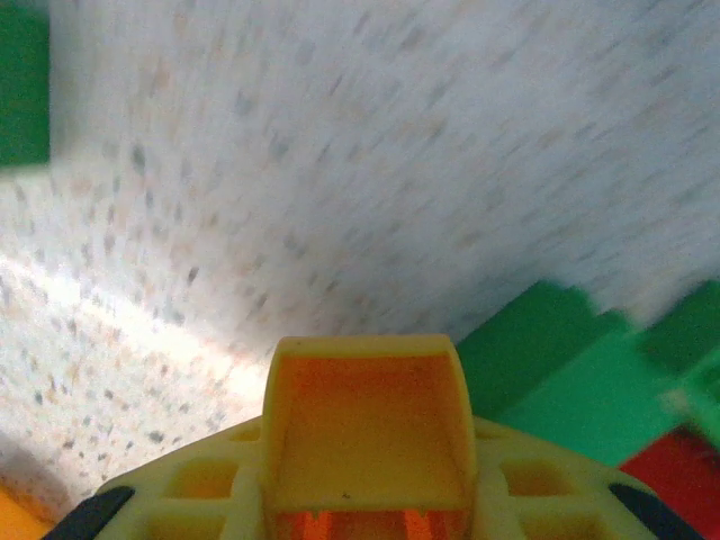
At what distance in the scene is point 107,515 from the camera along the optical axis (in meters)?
0.056

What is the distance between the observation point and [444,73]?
0.100 m

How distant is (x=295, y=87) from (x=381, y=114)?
0.067 feet

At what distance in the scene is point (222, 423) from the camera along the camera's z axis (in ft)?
0.396

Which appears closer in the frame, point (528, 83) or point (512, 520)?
point (512, 520)

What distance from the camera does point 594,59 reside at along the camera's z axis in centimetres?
10.3

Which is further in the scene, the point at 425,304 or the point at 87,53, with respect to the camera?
the point at 425,304

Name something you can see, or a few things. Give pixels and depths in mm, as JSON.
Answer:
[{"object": "held orange brick", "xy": [366, 393], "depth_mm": 82}]

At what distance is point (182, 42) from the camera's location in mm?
93

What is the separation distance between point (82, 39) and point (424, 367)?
97 mm

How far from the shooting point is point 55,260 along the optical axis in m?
0.103

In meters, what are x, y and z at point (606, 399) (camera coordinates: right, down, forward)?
(0.053, 0.027, 0.094)

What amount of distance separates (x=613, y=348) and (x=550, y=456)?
0.035 m

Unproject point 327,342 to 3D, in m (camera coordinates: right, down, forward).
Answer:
(-0.006, 0.012, 0.077)

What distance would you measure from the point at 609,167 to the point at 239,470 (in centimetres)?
10.9

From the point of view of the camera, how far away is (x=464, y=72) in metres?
0.101

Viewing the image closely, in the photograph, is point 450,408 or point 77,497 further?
point 77,497

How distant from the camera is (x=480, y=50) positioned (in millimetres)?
100
